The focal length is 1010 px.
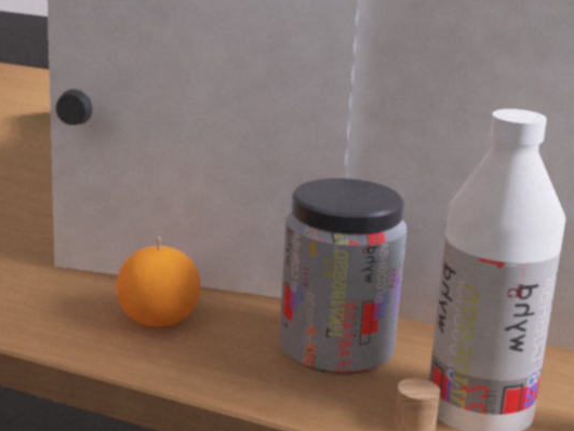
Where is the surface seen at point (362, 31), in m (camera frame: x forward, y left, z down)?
(0.718, -0.053, -0.130)

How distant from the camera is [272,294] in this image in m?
0.80

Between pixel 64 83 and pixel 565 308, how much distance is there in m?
0.41

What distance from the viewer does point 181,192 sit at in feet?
2.57

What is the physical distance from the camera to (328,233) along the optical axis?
0.66 meters

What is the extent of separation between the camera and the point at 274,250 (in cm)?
78.2

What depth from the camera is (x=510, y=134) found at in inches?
23.03

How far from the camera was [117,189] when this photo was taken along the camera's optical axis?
31.22 inches

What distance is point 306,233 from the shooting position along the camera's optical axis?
0.66 meters

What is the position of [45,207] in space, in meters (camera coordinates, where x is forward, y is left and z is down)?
(0.962, 0.230, -0.007)

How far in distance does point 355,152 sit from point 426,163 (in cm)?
5.3

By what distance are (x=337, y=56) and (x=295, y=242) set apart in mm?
144

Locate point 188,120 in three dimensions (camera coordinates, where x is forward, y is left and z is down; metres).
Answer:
(0.762, 0.074, -0.072)

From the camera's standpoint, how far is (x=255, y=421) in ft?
2.07

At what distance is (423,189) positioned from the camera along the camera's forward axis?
741mm
